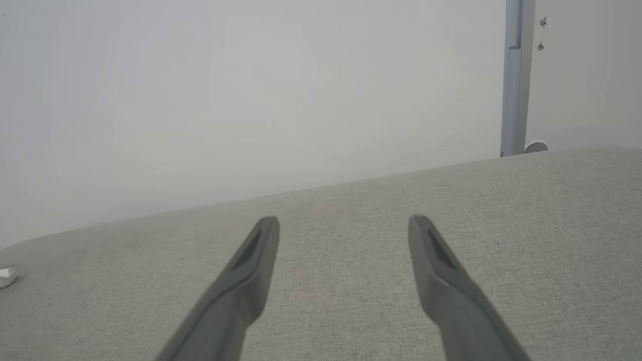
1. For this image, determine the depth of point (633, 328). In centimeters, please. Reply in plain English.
That's 18.5 cm.
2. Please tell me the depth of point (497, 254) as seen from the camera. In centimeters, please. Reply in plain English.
It's about 26.5 cm away.
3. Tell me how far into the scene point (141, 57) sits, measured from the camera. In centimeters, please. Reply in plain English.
The camera is 49.6 cm from point (141, 57).
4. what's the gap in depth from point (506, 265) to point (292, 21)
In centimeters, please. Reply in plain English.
Close to 20.1 cm.
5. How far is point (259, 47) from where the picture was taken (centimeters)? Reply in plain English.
I'd say 47.5 cm.
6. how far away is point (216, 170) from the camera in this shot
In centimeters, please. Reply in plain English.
58.5 cm or so.
